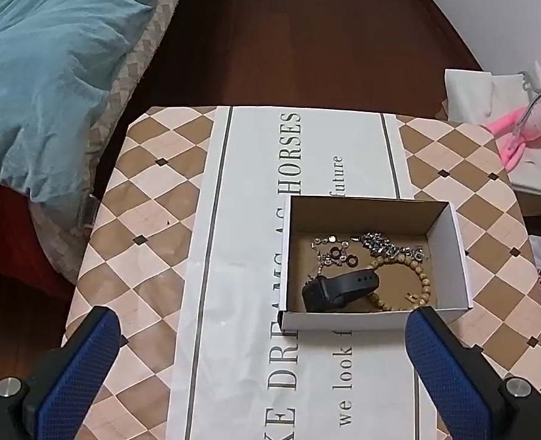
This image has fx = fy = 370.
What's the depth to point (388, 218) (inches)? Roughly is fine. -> 15 in
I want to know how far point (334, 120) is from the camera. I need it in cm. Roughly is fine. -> 52 cm
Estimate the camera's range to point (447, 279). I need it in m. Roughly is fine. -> 0.36 m
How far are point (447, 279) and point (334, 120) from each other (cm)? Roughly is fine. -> 28 cm
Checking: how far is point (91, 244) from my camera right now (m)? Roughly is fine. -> 0.42 m
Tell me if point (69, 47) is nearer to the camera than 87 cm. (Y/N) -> Y
